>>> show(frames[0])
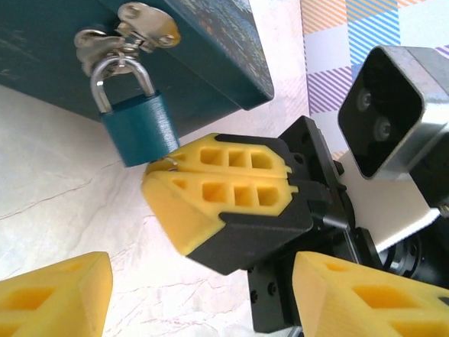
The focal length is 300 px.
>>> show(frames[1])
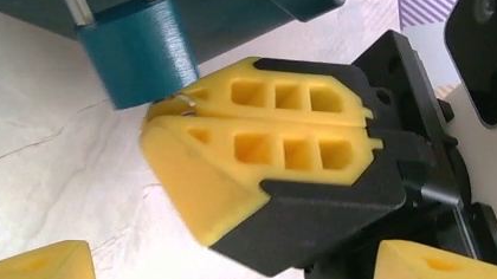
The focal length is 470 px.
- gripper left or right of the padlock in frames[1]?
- right
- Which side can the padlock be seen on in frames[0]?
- left
